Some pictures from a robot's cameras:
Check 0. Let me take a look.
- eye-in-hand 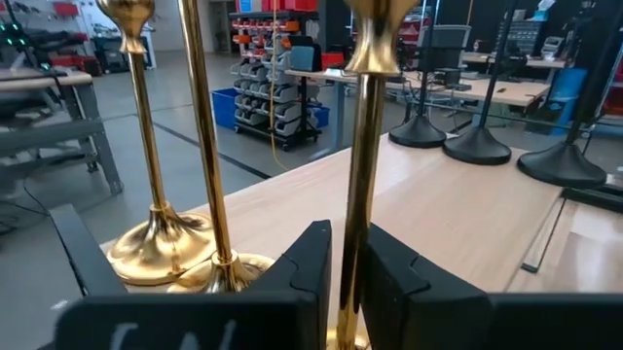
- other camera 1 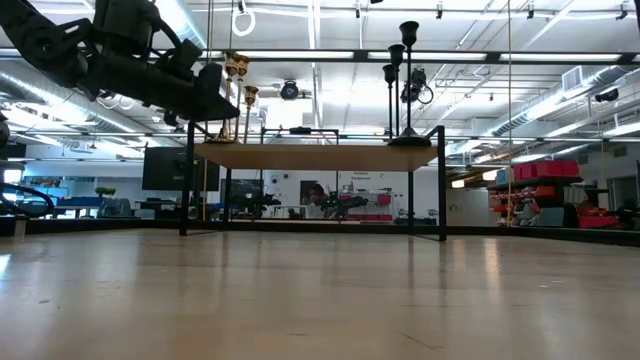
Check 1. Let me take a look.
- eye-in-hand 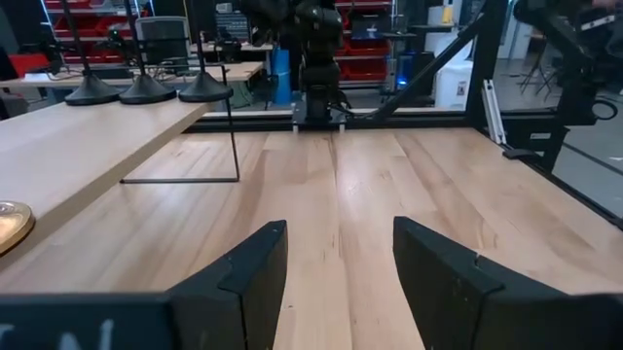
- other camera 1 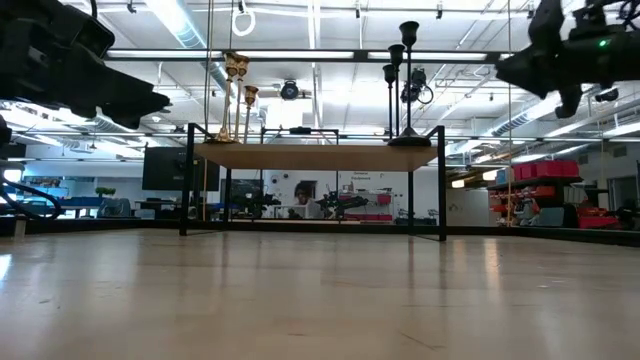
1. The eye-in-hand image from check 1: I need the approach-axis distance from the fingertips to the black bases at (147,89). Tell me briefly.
Looks like 30.2 centimetres.
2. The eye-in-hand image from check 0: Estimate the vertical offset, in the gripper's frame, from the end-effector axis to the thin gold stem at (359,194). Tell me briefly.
Should be 2.5 centimetres up.
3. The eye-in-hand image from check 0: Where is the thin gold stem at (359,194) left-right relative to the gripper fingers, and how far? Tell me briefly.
Best guess: 0.1 centimetres right.
